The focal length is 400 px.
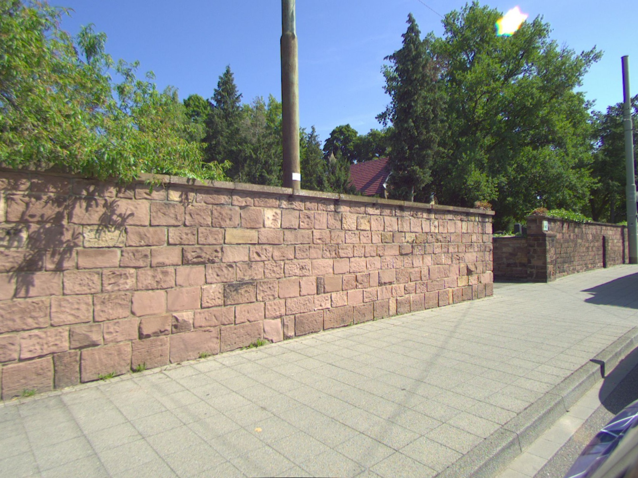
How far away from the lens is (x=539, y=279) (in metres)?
13.2

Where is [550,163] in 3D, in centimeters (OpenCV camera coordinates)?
(1588, -501, 2828)

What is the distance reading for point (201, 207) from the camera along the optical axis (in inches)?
172

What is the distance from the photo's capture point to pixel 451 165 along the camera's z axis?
27296mm

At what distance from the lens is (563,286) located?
1166 centimetres

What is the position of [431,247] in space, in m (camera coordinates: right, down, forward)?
(2.15, 0.15, 7.75)

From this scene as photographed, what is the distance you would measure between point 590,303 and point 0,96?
10.4 m

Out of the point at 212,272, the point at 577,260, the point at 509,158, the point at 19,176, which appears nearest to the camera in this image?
the point at 19,176

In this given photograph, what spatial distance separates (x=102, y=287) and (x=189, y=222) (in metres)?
1.08

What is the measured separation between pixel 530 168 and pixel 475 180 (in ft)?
17.6

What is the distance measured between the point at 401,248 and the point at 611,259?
53.4 feet

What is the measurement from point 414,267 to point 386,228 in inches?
41.6

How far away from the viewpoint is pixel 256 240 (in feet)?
16.0

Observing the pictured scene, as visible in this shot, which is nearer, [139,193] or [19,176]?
[19,176]

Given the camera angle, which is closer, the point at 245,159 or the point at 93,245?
the point at 93,245

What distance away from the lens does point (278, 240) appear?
5164 millimetres

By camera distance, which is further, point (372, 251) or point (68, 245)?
point (372, 251)

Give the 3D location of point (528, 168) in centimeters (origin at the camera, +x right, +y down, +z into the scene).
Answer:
(1474, -484, 2890)

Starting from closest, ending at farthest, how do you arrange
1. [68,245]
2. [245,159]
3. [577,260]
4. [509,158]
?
[68,245], [577,260], [245,159], [509,158]

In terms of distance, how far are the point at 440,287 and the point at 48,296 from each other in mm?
6623

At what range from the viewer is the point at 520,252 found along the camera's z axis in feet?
45.7

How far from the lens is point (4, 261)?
3.13 meters

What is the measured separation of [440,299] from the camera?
793 cm
